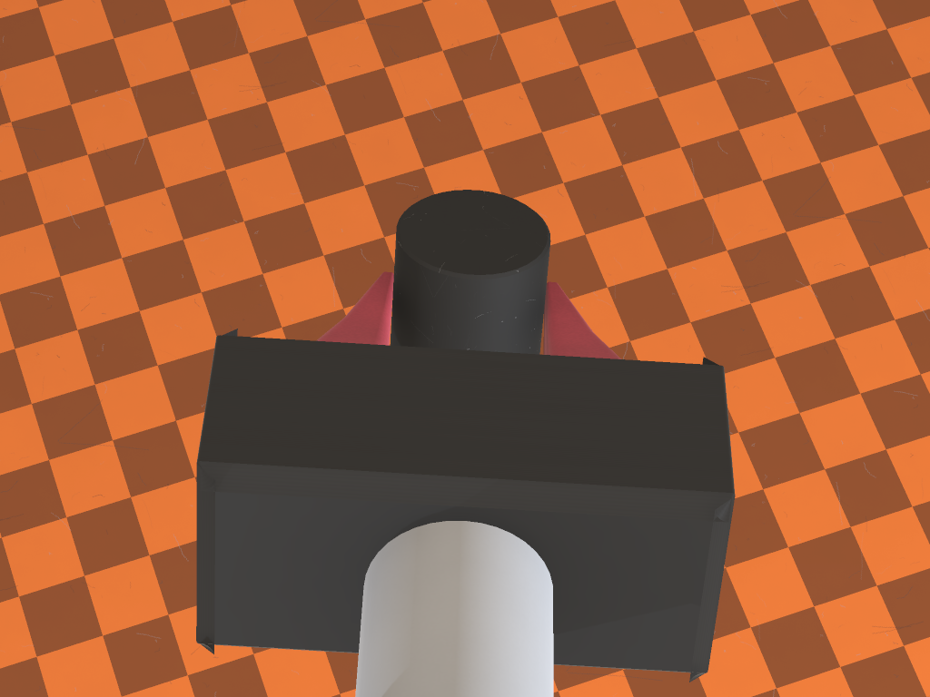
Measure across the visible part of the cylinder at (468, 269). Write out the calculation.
Real size ≈ 4.1 cm
Opposite edges: (394, 265), (547, 274)
Size in pixels = sqrt((547 - 394)^2 + (274 - 265)^2) = 153 px
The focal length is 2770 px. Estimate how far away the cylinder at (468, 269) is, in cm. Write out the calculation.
Depth = focal length * real size / size in pixels = 2770 * 4.1 / 153 = 74.2 cm
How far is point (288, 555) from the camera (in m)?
0.659
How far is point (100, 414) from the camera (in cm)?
180.7
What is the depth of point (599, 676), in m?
1.723
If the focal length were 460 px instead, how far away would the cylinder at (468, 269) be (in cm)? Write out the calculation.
Depth = focal length * real size / size in pixels = 460 * 4.1 / 153 = 12.3 cm
